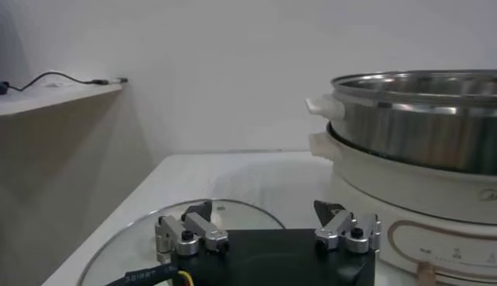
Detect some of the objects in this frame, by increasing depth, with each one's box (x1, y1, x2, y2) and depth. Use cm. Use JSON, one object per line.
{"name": "stainless steel steamer pot", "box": [306, 70, 497, 175], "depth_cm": 23.2}
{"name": "white electric cooker", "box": [310, 132, 497, 285], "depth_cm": 26.2}
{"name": "glass lid", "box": [78, 200, 284, 286], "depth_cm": 37.8}
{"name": "white shelf", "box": [0, 84, 122, 116], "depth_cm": 41.9}

